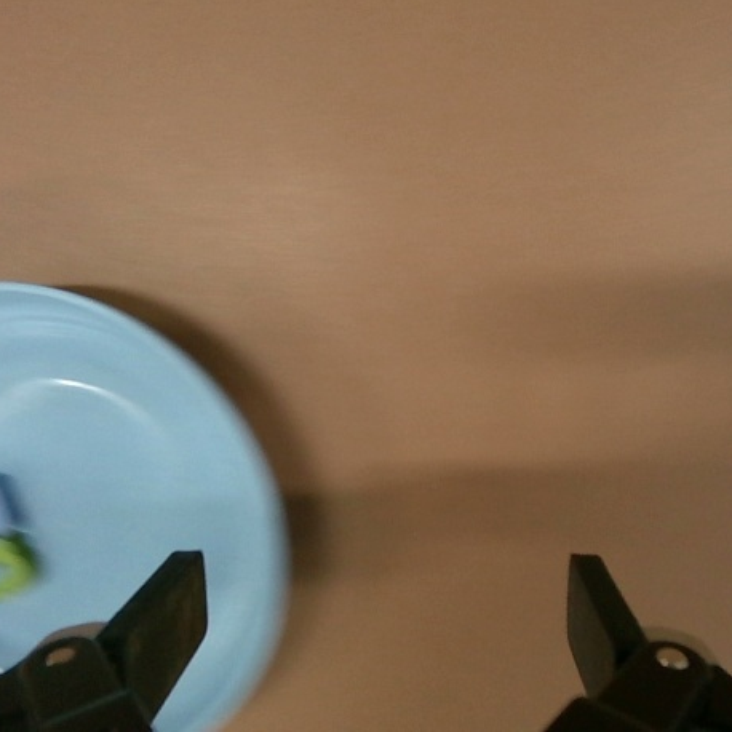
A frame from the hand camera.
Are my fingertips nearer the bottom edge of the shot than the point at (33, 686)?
no
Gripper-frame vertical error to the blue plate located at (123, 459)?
up: 0.5 in
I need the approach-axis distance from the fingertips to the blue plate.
3.4 in
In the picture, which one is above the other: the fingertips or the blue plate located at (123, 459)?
the blue plate located at (123, 459)
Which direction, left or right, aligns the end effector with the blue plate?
left
